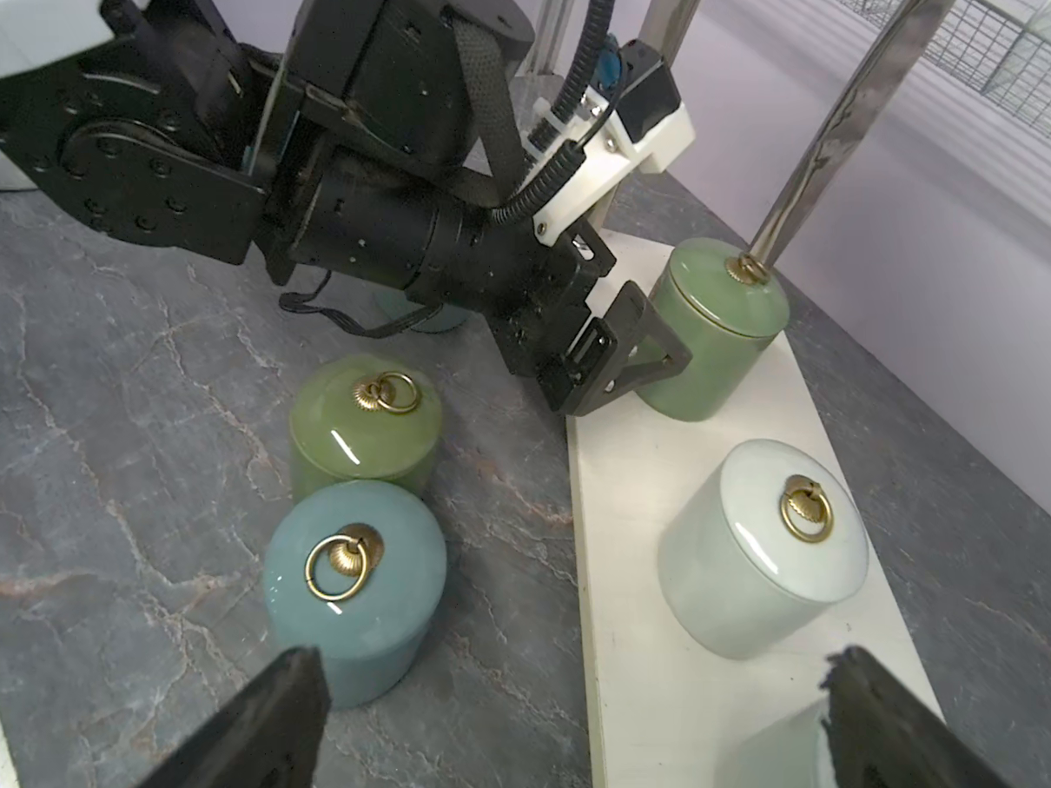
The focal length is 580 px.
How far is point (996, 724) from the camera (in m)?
0.41
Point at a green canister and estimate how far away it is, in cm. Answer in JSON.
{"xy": [364, 409], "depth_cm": 29.7}
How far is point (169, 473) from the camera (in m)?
0.33
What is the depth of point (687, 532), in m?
0.29
